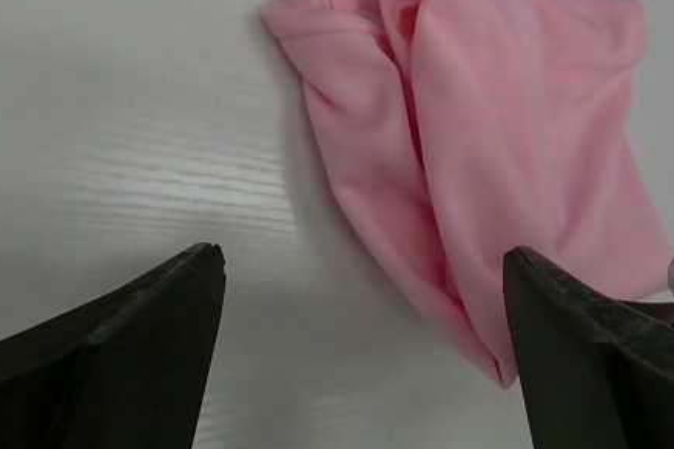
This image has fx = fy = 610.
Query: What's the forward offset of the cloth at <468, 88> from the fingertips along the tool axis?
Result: 10.0 centimetres
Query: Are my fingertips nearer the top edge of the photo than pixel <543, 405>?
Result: yes
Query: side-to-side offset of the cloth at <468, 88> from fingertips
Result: 3.8 centimetres right
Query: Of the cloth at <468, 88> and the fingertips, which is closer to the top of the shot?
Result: the cloth at <468, 88>
